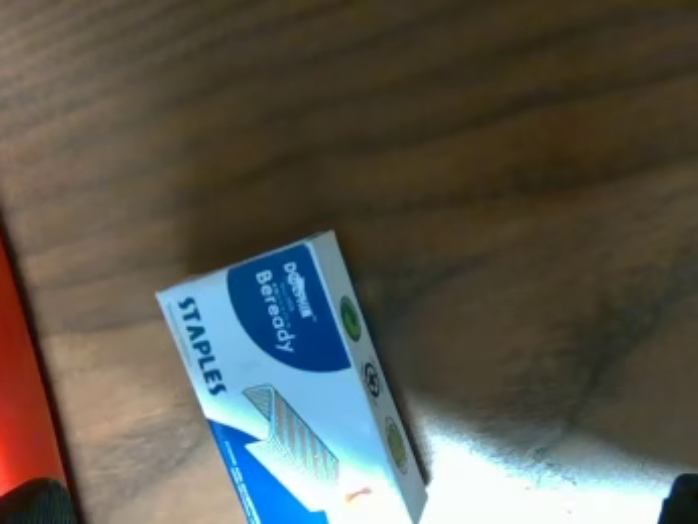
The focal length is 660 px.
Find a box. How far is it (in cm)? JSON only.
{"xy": [267, 323], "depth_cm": 10.3}
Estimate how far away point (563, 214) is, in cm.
10.4
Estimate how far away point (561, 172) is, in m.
0.103
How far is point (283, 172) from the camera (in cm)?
11.4
